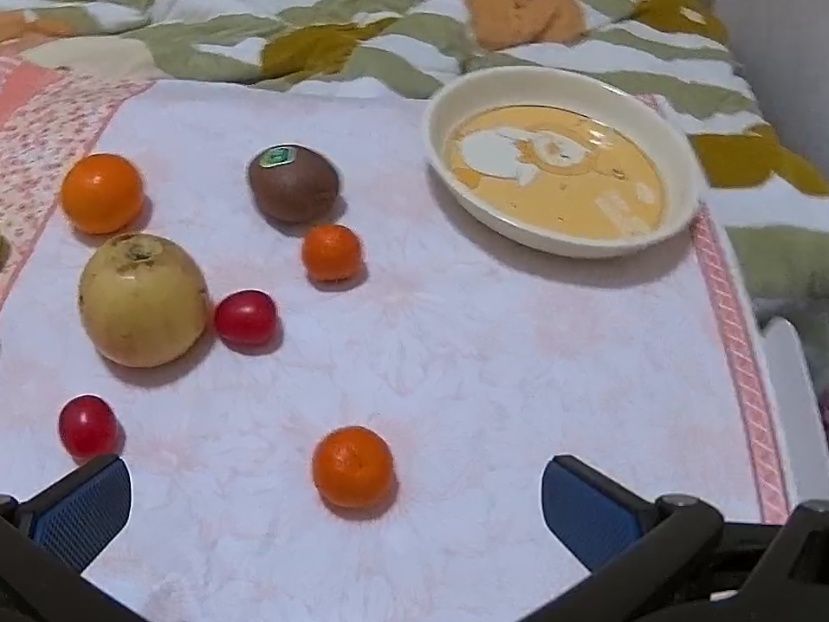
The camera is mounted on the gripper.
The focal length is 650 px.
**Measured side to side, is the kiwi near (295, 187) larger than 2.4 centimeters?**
yes

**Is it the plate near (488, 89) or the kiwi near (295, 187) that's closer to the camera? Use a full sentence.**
Of the plate near (488, 89) and the kiwi near (295, 187), nearest the camera position is the kiwi.

